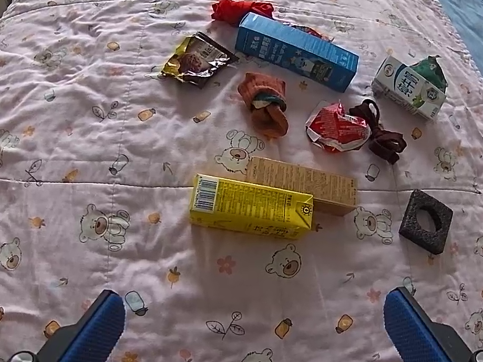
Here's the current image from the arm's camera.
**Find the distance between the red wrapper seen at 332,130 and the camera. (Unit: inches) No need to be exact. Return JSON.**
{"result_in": 15}

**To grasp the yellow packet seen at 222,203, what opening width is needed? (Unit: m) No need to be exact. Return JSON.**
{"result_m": 0.05}

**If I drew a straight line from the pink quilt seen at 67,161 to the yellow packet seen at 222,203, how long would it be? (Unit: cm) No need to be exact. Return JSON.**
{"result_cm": 20}

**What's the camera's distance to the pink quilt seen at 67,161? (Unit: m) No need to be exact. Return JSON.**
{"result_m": 0.34}

